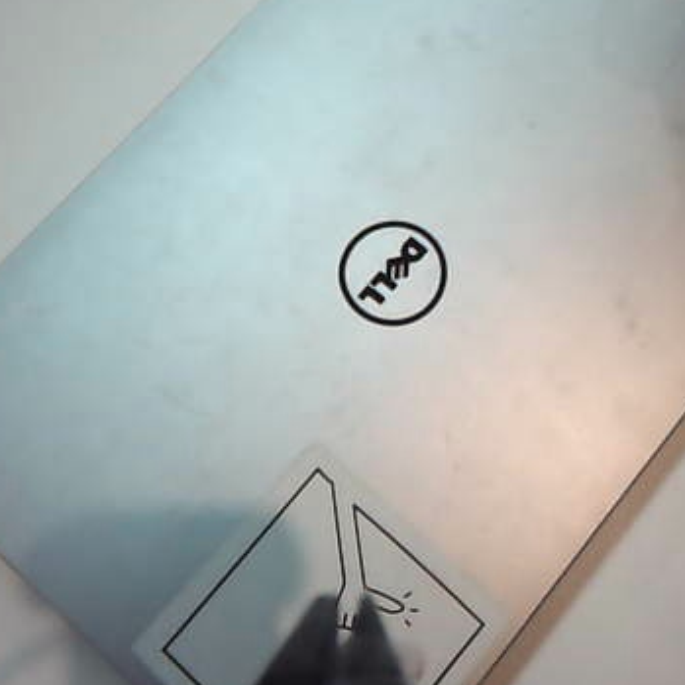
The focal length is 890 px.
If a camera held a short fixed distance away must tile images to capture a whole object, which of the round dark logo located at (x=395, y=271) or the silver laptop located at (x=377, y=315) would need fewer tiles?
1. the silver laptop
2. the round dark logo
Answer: 2.
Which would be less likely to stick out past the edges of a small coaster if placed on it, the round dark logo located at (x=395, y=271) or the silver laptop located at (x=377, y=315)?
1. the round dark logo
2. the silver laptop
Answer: 1.
